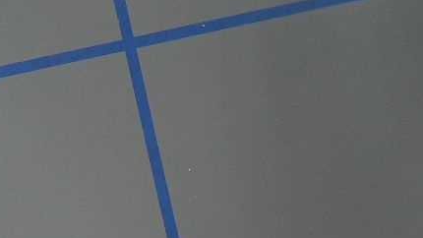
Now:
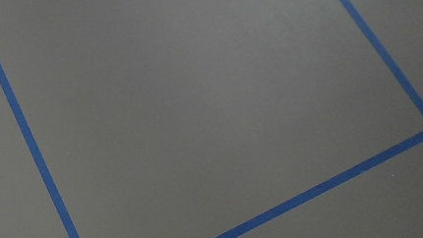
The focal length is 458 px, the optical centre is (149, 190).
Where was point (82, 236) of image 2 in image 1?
out of view
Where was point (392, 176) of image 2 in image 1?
out of view
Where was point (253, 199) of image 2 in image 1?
out of view
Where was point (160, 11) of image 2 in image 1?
out of view
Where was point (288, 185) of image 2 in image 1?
out of view
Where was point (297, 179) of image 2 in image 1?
out of view
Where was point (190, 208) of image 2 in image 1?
out of view
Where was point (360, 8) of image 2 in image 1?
out of view
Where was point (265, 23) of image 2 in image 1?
out of view
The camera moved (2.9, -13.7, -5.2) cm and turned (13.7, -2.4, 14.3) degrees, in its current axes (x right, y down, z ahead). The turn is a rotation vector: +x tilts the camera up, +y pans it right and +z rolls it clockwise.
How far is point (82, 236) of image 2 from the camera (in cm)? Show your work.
Same point in image 1: out of view, so can't triangulate
Depth by eye ≈ 48.7 cm
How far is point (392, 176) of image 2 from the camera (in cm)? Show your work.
Same point in image 1: out of view, so can't triangulate
Depth by eye ≈ 48.3 cm
